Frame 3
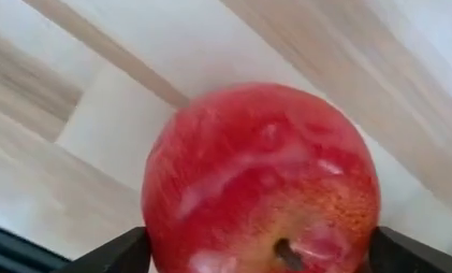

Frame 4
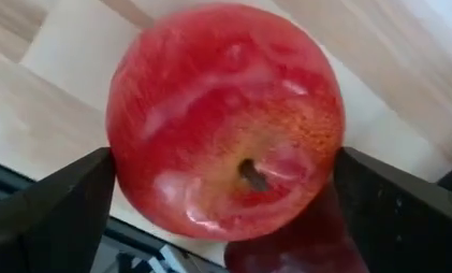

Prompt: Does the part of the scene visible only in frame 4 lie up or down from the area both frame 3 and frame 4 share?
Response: down

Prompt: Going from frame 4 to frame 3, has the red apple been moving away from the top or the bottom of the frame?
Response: the top

